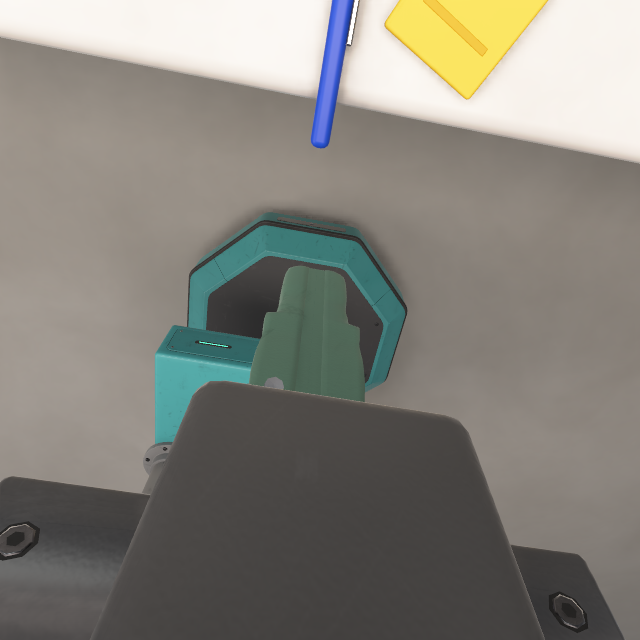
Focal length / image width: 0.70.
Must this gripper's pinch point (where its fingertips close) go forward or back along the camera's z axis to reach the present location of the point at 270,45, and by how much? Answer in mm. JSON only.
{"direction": "forward", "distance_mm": 52}

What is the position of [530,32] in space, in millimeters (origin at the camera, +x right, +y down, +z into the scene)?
(99, -136, 215)

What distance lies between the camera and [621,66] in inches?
8.69

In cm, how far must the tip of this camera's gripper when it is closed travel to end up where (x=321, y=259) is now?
71.4

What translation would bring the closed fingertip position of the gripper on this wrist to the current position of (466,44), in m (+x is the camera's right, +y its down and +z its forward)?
(0.071, -0.118, 0.046)

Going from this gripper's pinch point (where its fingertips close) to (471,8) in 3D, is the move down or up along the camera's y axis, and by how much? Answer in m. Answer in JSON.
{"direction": "up", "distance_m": 0.131}

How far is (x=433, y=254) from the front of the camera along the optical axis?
3.380 feet

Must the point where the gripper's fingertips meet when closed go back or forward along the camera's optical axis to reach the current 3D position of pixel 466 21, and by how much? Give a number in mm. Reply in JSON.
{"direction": "forward", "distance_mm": 42}

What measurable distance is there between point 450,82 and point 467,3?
0.105ft

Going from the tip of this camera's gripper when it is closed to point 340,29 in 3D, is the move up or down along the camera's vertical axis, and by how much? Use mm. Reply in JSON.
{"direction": "up", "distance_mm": 122}

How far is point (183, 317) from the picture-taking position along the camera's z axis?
1128mm

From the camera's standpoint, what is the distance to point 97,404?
1273 millimetres

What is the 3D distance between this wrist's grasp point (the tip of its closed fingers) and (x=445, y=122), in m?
0.135

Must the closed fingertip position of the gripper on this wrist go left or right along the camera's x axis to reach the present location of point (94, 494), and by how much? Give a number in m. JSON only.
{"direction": "left", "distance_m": 0.027}

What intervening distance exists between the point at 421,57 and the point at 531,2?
0.170 feet

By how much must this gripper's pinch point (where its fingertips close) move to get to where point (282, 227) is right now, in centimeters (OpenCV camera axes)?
(-7.1, -16.9, 71.9)

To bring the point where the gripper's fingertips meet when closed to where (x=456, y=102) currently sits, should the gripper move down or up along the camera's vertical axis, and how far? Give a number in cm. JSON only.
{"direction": "up", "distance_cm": 9.9}

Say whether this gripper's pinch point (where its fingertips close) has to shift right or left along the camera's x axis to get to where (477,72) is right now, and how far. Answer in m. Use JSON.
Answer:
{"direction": "right", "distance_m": 0.079}

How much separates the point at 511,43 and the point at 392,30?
0.056 m

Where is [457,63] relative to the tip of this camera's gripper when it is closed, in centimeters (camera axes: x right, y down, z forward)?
(6.8, -11.2, 5.0)
